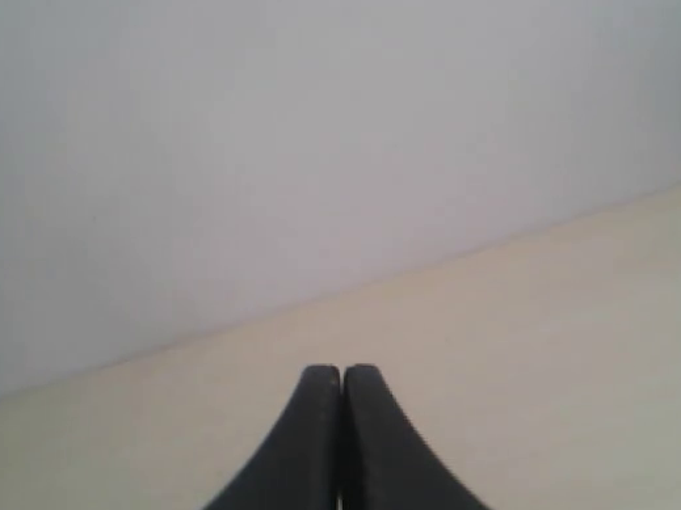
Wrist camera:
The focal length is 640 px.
The photo places the pale wall @ [314, 114] at a depth of 59.9 centimeters.
From the viewpoint of this photo, the point at [378, 68] is 58.4 centimeters away.
The point at [162, 287] lies at roughly 67.3 centimeters from the camera.
Out of the point at [425, 193] and the point at [61, 488], closest to the camera is the point at [61, 488].
The point at [475, 137] has a depth from the camera of 62.3 centimeters.
